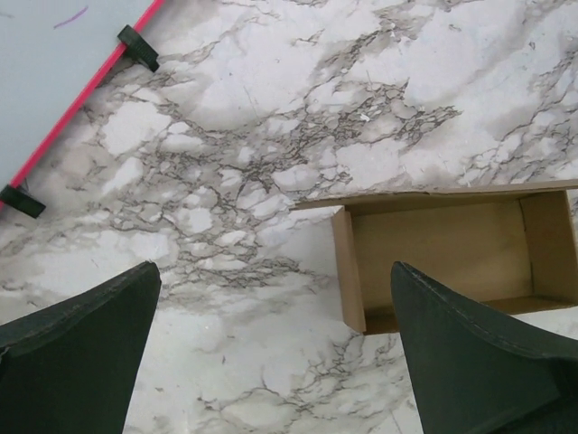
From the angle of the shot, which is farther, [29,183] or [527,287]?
[527,287]

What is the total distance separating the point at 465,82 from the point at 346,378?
0.946 feet

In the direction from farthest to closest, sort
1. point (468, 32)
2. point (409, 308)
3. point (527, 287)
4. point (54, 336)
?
point (468, 32) → point (527, 287) → point (409, 308) → point (54, 336)

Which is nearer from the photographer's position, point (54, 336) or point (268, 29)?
point (54, 336)

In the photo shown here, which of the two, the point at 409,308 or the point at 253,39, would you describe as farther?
the point at 253,39

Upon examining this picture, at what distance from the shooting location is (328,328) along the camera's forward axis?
32.8 cm

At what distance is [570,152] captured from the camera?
1.196 ft

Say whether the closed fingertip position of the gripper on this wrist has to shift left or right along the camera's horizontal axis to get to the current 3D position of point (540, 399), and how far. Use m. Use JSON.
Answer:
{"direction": "right", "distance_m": 0.046}

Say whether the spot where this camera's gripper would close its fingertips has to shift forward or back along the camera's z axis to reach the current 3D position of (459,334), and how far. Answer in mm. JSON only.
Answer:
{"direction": "back", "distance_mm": 59}

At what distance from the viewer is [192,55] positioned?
0.35 m

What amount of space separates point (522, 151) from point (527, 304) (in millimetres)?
140

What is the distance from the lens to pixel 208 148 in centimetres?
33.7

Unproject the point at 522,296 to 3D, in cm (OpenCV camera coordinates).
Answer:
(20.8, 7.1, 34.4)

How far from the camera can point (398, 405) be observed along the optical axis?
0.33 m

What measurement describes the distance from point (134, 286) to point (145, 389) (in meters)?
0.23

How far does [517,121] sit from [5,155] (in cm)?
43.1

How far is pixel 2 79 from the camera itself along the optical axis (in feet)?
0.88

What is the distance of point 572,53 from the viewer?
37.7 centimetres

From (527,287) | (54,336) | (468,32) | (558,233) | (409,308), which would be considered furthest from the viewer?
(468,32)

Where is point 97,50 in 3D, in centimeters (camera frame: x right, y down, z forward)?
(-14.8, -12.8, 30.1)

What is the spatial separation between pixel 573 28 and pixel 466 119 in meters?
0.15

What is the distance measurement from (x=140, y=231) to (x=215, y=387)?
14.2cm

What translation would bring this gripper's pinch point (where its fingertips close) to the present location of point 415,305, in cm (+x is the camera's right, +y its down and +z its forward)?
(4.5, 0.7, -2.9)

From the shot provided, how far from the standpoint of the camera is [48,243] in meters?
0.32

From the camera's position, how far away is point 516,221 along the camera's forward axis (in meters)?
0.35

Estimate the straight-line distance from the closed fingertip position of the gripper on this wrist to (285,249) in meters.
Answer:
0.18

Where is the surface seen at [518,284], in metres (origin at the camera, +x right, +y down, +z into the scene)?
(0.205, 0.060, 0.344)
